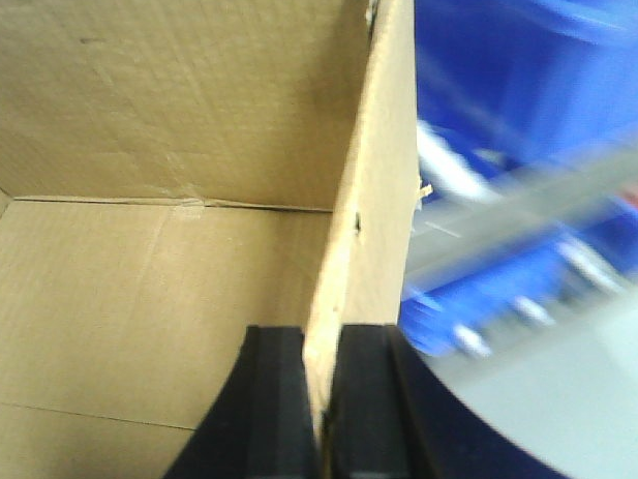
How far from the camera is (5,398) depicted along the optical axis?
12.75 inches

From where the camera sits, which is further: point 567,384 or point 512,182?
point 567,384

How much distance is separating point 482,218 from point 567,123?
115mm

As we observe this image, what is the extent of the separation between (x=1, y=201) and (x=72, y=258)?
8.8 cm

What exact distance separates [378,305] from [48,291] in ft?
0.931

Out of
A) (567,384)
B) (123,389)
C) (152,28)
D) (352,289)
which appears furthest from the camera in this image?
(567,384)

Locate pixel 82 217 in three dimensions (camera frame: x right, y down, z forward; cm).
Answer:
(-17.7, -1.6, 38.3)

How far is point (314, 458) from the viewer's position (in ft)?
0.248

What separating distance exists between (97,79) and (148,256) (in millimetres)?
128

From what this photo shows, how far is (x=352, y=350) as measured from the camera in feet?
0.326

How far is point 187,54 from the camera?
0.248 meters

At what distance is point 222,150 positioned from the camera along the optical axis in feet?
1.027

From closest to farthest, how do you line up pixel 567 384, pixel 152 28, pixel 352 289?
pixel 352 289 < pixel 152 28 < pixel 567 384

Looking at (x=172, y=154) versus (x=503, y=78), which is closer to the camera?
(x=172, y=154)

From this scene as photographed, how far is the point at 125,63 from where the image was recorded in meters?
0.261

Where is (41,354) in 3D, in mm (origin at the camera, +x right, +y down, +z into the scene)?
(-178, 74, 333)

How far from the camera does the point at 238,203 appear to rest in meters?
0.362

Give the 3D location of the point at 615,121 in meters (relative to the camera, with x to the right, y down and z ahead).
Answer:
(0.287, -0.114, 0.496)

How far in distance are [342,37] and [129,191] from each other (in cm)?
22.1

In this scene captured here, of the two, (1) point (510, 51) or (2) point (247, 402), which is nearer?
(2) point (247, 402)

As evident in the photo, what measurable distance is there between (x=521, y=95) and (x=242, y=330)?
1.069ft

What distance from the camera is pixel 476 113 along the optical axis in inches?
20.46

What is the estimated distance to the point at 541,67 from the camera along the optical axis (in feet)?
1.380
